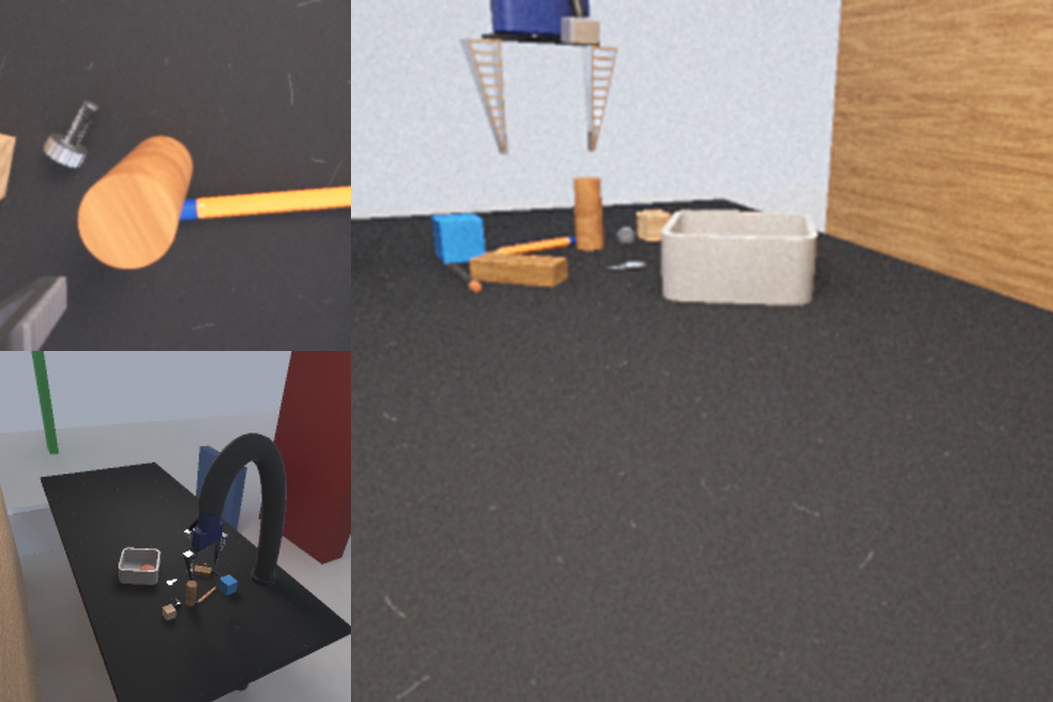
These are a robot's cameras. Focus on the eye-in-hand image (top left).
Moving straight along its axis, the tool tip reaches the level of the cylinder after 29 mm.
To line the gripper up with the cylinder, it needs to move 37 mm to the left.
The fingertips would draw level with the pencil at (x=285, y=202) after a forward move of 99 mm.
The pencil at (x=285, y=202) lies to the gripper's right.
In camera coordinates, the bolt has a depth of 204 mm.
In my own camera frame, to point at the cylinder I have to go up.
